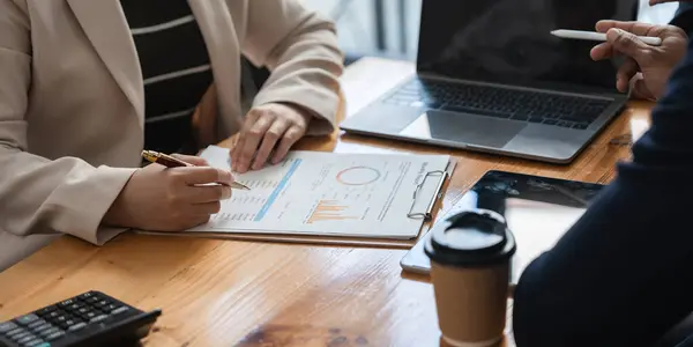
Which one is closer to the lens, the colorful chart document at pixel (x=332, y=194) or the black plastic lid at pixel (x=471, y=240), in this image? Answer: black plastic lid
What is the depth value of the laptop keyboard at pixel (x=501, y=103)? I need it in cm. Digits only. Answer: 169.3
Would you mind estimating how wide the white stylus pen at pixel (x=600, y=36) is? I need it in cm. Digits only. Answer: 0.9
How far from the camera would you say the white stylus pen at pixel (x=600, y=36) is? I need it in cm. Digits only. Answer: 158.9
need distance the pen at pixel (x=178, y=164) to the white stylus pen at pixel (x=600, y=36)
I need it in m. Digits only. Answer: 0.539
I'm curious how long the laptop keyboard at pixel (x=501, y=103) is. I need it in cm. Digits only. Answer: 28.0
